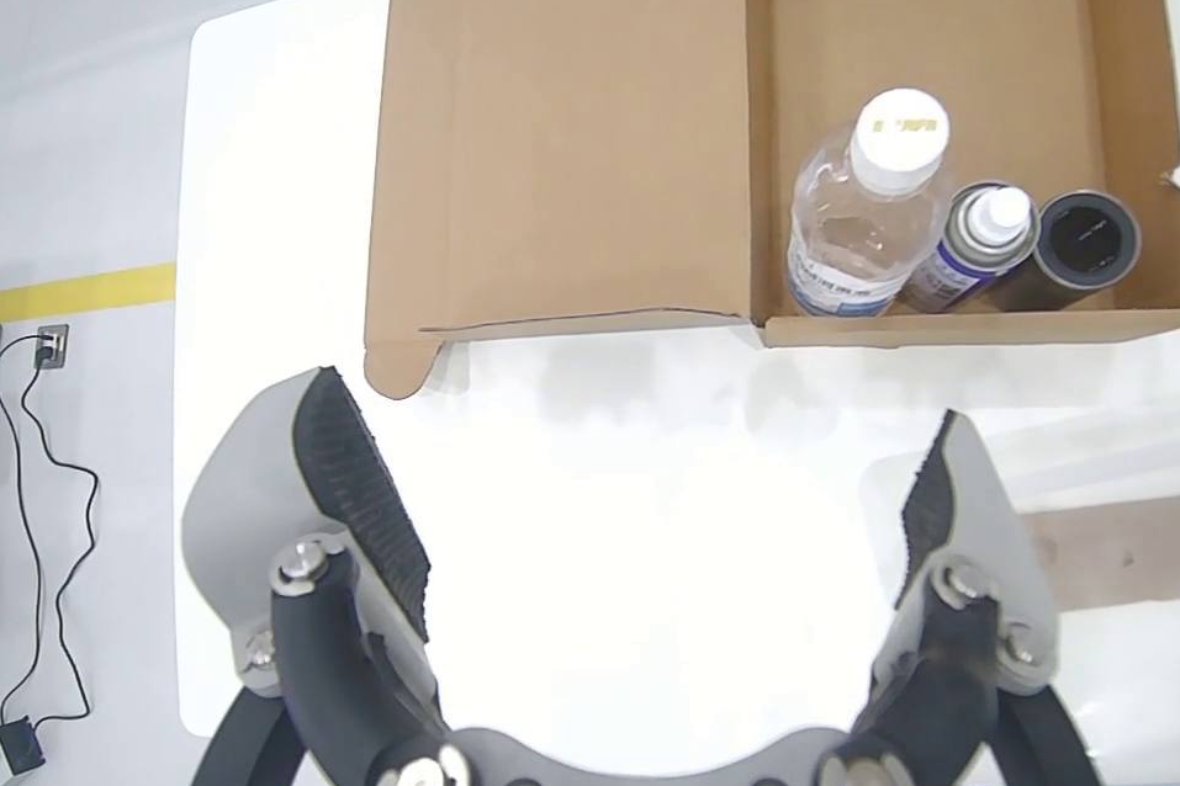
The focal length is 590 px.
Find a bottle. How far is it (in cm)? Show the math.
Location: (871, 200)
Edge pixels: (793, 195), (947, 209)
Size in pixels = √((947 − 793)² + (209 − 195)²) = 155 px
True size ≈ 6.1 cm
Distance from the camera = focal length × true size / size in pixels = 590 × 6.1 / 155 = 23.2 cm
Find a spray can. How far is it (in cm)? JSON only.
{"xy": [990, 232], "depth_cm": 25.7}
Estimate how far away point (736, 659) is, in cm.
36.8
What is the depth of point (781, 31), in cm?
38.8
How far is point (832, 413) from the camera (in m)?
0.37
